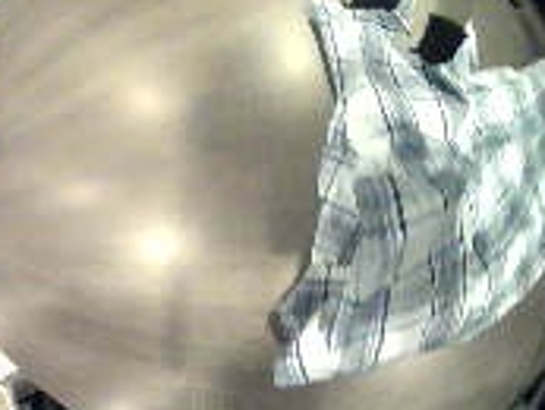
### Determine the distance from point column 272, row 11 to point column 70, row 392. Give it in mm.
588

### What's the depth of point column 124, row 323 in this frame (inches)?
8.2

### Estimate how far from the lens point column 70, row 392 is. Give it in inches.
8.6

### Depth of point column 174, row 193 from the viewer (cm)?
20.2

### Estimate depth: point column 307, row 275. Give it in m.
0.188

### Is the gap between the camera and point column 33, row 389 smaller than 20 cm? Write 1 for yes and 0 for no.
0

